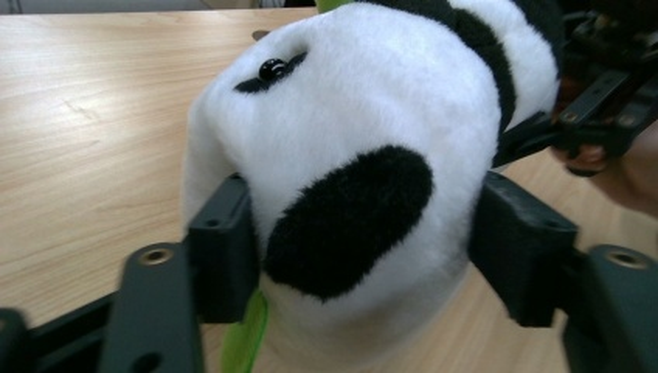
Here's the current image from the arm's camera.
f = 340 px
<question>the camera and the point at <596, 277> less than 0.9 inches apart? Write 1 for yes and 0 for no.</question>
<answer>0</answer>
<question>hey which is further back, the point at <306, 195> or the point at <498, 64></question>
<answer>The point at <498, 64> is more distant.</answer>
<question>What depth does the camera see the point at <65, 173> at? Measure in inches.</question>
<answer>It's 8.2 inches away.</answer>
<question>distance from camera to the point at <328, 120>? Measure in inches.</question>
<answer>I'd estimate 3.8 inches.</answer>
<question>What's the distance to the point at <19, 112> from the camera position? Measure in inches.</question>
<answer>Close to 9.0 inches.</answer>
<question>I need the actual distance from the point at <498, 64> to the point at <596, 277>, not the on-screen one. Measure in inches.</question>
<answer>It comes to 4.2 inches.</answer>
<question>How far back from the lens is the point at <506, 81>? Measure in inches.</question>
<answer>It's about 5.6 inches away.</answer>
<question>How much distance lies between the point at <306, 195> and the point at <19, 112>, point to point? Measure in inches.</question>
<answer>The distance is about 9.8 inches.</answer>
